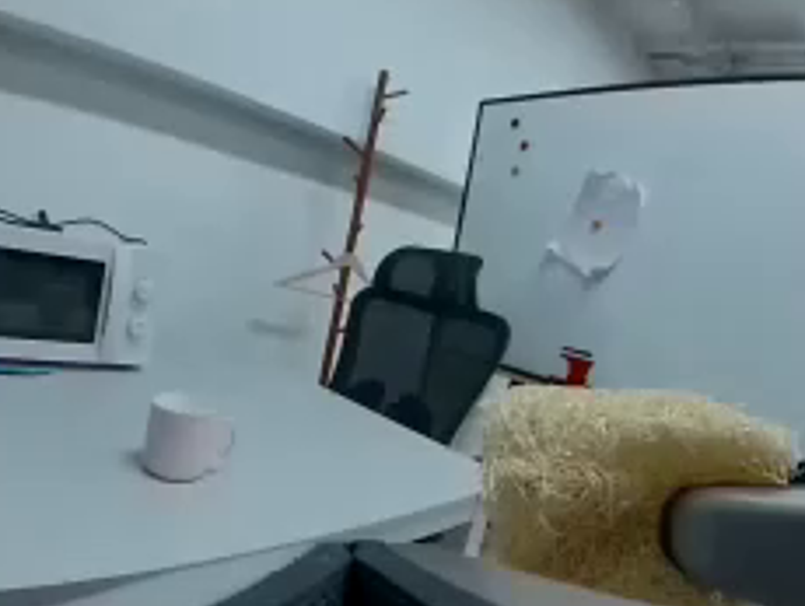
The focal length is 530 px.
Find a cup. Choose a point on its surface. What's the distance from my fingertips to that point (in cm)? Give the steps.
Where the fingertips would meet: at (377, 528), depth: about 11.0 cm
Cup: at (187, 432), depth: about 59.2 cm
Ahead = object depth - fingertip depth = 59.2 - 11.0 = 48.2 cm
Right of the fingertips: about -18.9 cm
Down from the fingertips: about 11.9 cm
Distance = sqrt(ahead^2 + right^2 + down^2) = sqrt(48.2^2 + (-18.9)^2 + 11.9^2) = 53.1 cm
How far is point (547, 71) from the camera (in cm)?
249.8
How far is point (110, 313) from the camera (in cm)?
95.7
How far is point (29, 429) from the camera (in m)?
0.642
